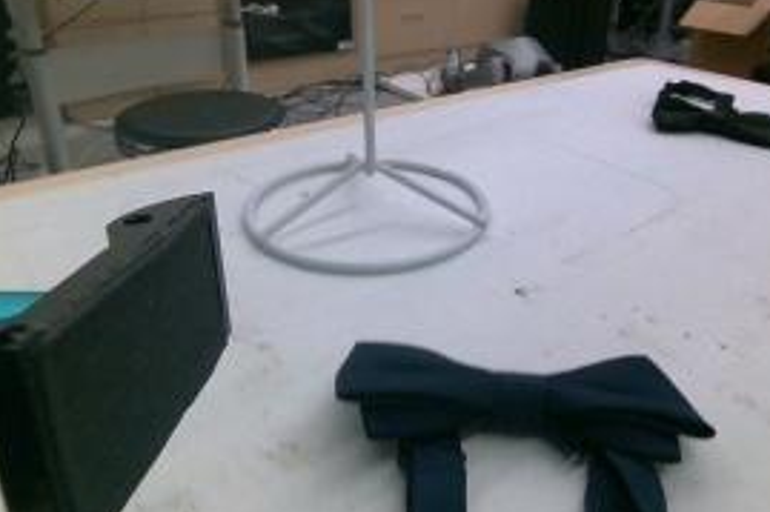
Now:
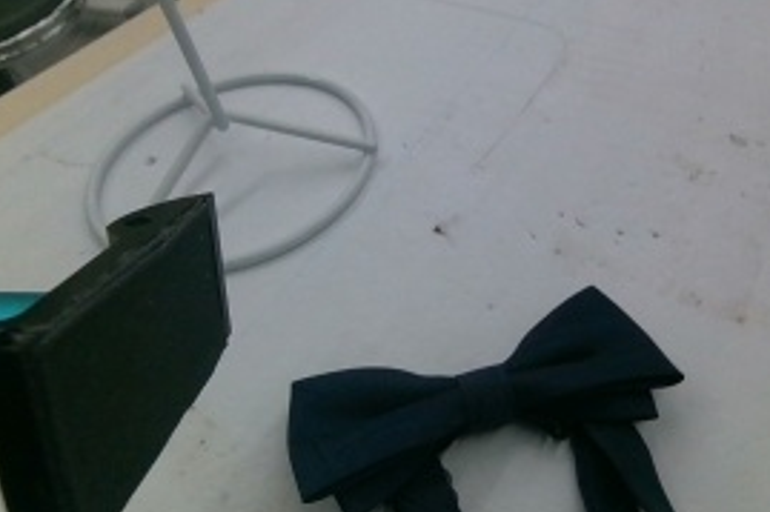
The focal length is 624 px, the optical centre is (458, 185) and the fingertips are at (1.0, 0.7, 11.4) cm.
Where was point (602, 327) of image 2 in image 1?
[645, 380]
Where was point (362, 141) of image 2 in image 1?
[478, 217]
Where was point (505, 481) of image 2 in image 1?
[515, 479]
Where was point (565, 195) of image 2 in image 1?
[643, 298]
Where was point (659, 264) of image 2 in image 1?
[720, 368]
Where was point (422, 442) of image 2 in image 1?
[451, 397]
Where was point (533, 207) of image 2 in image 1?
[611, 298]
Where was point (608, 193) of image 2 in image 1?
[685, 306]
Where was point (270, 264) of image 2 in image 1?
[366, 277]
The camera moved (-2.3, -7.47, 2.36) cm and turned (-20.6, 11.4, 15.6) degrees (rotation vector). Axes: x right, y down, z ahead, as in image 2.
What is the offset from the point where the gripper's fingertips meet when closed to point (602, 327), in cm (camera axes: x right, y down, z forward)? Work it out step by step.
Match in image 1: (645, 380)
Lens distortion: small
Corrected for the turn = (645, 380) rotated by (20.6, -11.4, -15.6) degrees = (525, 112)
Shift in y = 112 - 327 = -215 px
Pixels from centre = 112 - 185 = -73 px
Depth = (focal length × move down - pixels from centre × move ahead) / shift = (624 × (-7.47) - (-73) × 2.36) / (-215) = (-4661.28 - (-172.28)) / (-215) = -4489 / (-215) = 20.9 cm
Right of the camera = (x - centre x) × depth / focal length = (602 - 458) × 20.9 / 624 = 4.8 cm
Down from the camera = (y - centre y) × depth / focal length = (327 - 185) × 20.9 / 624 = 4.8 cm
Offset = (right, down, depth) - fingertips = (4.8, 4.8, 20.9) - (1.0, 0.7, 11.4) = (3.8, 4.1, 9.5) cm
Between the fingers? no
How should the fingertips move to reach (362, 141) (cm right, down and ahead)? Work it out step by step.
Match in image 1: (478, 217)
Lens distortion: small
Corrected for the turn = (478, 217) rotated by (20.6, -11.4, -15.6) degrees = (327, -2)
Shift in y = -2 - 141 = -143 px
Pixels from centre = -2 - 185 = -187 px
Depth = (focal length × move down - pixels from centre × move ahead) / shift = (624 × (-7.47) - (-187) × 2.36) / (-143) = (-4661.28 - (-441.32)) / (-143) = -4219.96 / (-143) = 29.5 cm
Right of the camera = (x - centre x) × depth / focal length = (362 - 458) × 29.5 / 624 = -4.5 cm
Down from the camera = (y - centre y) × depth / focal length = (141 - 185) × 29.5 / 624 = -2.1 cm
Offset = (right, down, depth) - fingertips = (-4.5, -2.1, 29.5) - (1.0, 0.7, 11.4) = (-5.5, -2.8, 18.1) cm
Between the fingers? no
